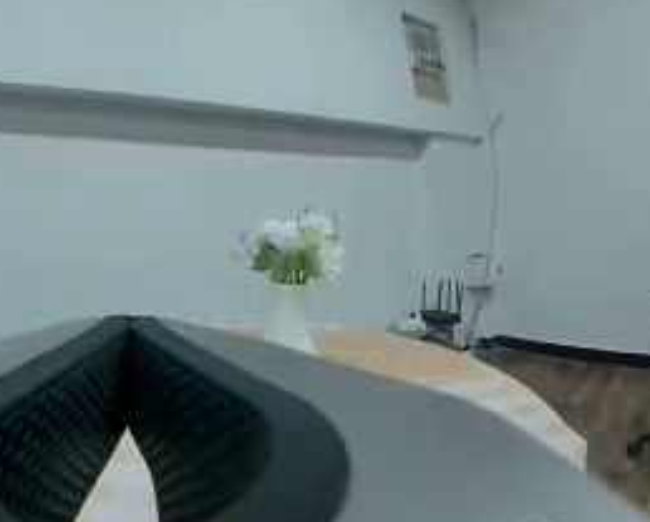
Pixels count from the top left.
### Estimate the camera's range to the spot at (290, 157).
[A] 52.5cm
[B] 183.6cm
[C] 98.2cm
B

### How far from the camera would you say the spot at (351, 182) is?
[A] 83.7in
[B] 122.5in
A

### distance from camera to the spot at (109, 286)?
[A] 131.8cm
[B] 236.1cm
A

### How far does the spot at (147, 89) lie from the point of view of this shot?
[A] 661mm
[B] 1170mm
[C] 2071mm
B

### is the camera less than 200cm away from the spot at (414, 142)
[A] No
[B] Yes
A

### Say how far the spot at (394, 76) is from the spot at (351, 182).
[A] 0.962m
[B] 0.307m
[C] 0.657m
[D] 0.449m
C

